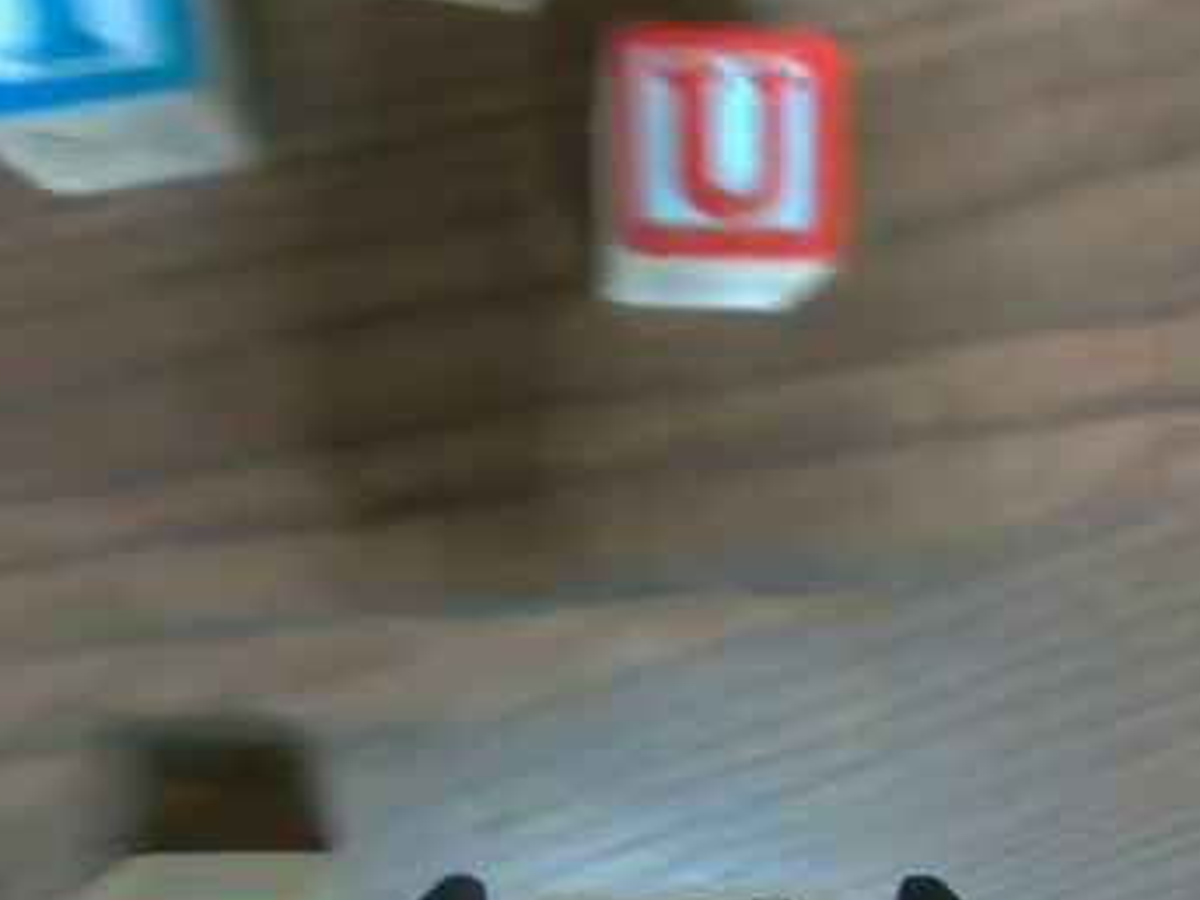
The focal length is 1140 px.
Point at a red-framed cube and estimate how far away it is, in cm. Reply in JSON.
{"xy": [725, 96], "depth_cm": 14.7}
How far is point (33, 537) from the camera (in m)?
0.165
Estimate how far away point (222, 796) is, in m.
0.168
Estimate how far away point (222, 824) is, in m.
0.168
